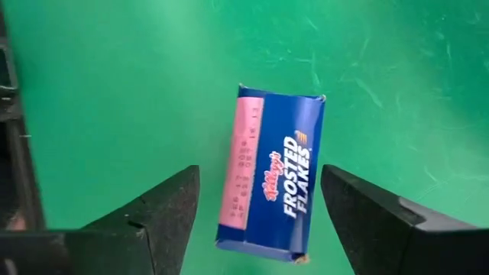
- What would you say the width of the blue cereal box near column 269, row 172 is?
[a] 18 cm
[b] 8 cm
[c] 4 cm
- [c]
- I'd like the real length of the blue cereal box near column 269, row 172, please.
[a] 2 cm
[b] 7 cm
[c] 3 cm
- [b]
- Looking at this photo, what's the depth of the blue cereal box near column 269, row 172?
[a] 21 cm
[b] 10 cm
[c] 5 cm
[d] 3 cm
- [b]
